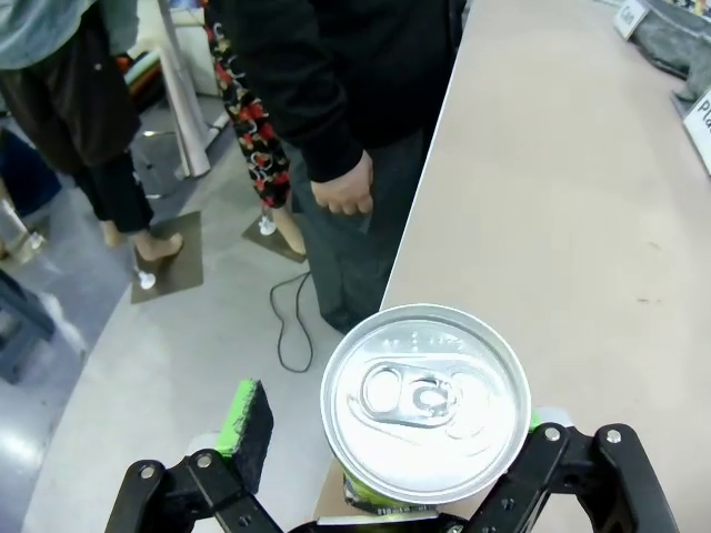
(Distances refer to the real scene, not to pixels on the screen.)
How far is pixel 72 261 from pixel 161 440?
975 millimetres

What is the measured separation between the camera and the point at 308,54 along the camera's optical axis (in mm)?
403

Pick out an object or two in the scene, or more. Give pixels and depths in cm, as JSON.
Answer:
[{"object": "slim can", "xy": [426, 405], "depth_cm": 9.5}]

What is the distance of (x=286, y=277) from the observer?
133.8 cm

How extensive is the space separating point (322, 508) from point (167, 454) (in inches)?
41.16

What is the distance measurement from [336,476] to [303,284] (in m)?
1.155

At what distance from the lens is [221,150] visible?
178.6 cm

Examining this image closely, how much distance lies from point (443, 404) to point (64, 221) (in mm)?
2126

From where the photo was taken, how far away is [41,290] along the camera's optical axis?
1.371 meters

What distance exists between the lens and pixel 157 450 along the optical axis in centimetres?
98.4

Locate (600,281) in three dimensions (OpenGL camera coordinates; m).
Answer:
(0.162, -0.006, -0.234)

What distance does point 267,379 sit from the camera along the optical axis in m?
1.118

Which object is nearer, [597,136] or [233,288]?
[597,136]

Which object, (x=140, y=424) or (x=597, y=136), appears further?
(x=140, y=424)

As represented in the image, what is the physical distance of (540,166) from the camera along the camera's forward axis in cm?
30.3

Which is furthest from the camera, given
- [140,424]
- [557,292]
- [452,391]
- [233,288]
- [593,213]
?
[233,288]

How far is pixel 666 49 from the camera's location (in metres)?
0.420

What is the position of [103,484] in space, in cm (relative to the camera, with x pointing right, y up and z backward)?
(-75.4, -63.1, -91.1)
